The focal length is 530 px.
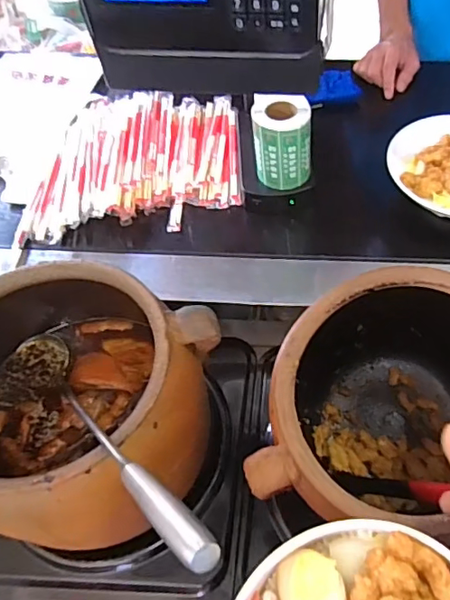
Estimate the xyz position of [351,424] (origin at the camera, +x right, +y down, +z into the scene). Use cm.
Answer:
(16.4, 16.1, 66.2)

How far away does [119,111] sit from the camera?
894 mm

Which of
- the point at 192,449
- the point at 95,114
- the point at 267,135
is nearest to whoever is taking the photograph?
the point at 192,449

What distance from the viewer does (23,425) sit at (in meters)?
0.62

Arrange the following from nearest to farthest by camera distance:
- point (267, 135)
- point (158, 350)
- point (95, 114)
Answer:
point (158, 350) → point (267, 135) → point (95, 114)

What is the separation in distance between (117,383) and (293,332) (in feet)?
0.78

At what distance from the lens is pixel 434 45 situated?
93.6 centimetres

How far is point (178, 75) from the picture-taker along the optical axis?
65.1 centimetres

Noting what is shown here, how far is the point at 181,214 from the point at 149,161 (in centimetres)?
10.9

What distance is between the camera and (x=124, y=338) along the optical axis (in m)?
0.66

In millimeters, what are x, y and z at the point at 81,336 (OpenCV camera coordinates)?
(-168, 45, 673)

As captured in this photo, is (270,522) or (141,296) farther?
(270,522)

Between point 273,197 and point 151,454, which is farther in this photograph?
point 273,197

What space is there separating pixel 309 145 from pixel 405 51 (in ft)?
1.24

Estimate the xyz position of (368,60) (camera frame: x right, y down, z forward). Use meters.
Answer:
(0.254, -0.421, 0.906)

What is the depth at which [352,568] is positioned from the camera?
0.31 meters

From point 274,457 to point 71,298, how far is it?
0.34 metres

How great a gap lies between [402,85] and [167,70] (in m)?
0.47

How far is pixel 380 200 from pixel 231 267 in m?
0.42

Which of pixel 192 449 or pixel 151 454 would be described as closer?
pixel 151 454

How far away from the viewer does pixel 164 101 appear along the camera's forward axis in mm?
926

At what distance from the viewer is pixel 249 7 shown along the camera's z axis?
549 mm

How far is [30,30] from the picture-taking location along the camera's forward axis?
1155 mm
